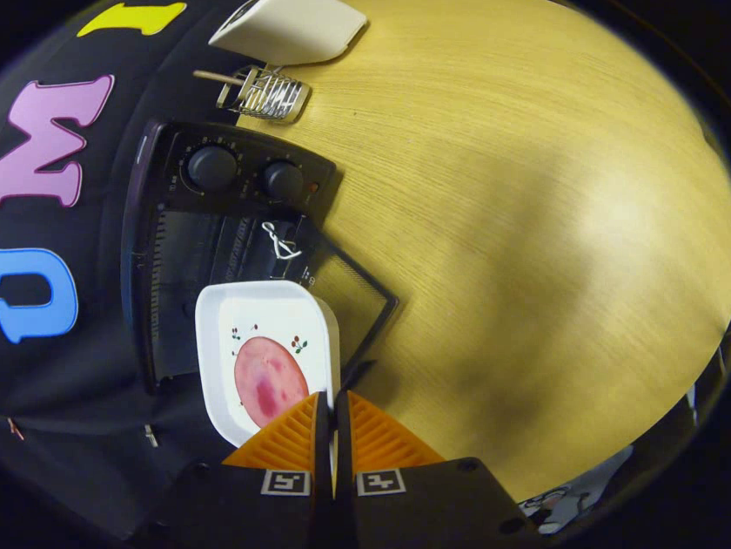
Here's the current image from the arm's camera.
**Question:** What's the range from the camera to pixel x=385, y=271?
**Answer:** 27.3 cm

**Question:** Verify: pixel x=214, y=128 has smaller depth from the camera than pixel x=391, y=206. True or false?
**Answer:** True

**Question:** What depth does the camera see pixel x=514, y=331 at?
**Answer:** 20.0 cm

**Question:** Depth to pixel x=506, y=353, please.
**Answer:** 20.4 cm

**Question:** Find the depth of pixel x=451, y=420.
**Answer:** 23.3 cm

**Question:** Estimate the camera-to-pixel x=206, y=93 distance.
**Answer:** 44.9 cm

